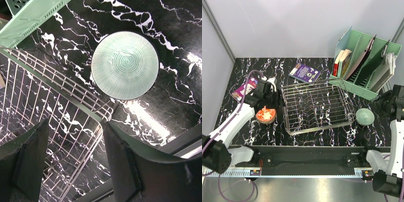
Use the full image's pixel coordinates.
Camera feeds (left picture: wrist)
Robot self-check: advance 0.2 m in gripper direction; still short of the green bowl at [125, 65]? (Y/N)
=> N.
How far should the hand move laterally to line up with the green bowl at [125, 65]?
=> 8.3 cm right.
